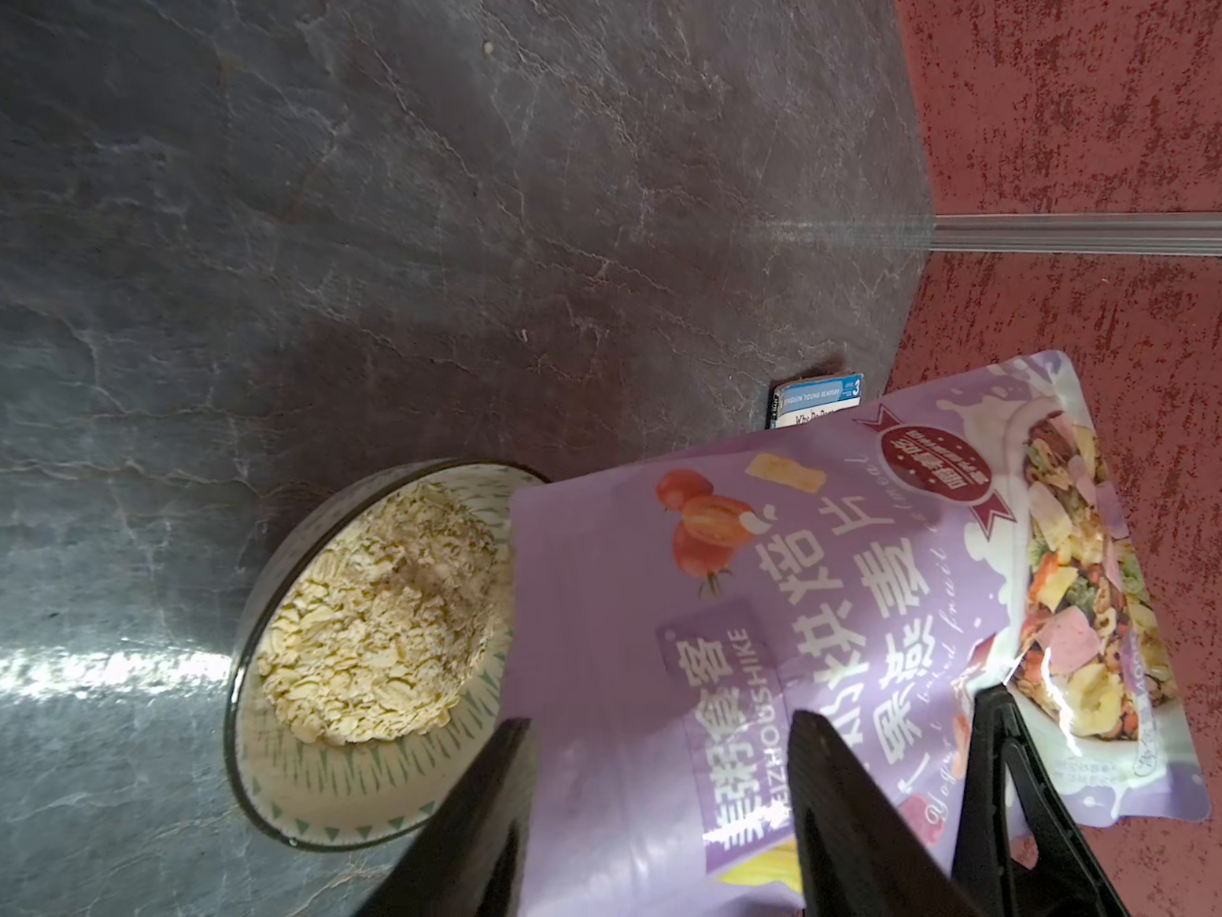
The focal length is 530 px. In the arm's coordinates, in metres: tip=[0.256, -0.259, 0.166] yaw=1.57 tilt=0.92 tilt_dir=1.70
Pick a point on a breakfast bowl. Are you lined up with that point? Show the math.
Breakfast bowl: at (335, 787)
Spot straight below the gripper: (364, 534)
Offset right in the image ≈ -0.025 m
Offset up in the image ≈ -0.070 m
Image right, in the arm's axes = (cos(yaw), sin(yaw)) = (cos(1.57), sin(1.57)) = (0.001, 1.000)
Image up, in the arm's axes = (-sin(yaw), cos(yaw)) = (-1.000, 0.001)
Move = offset right * image right + offset up * image up = -0.025 * (0.001, 1.000) + (-0.070) * (-1.000, 0.001) = (0.070, -0.025) m
New position = tip + move = (0.256, -0.259) + (0.070, -0.025) = (0.326, -0.284) m
Distance to move = sqrt(0.070^2 + (-0.025)^2) = 0.074 m
Lined up (within 0.02 m)? 0.074 >= 0.02, so no
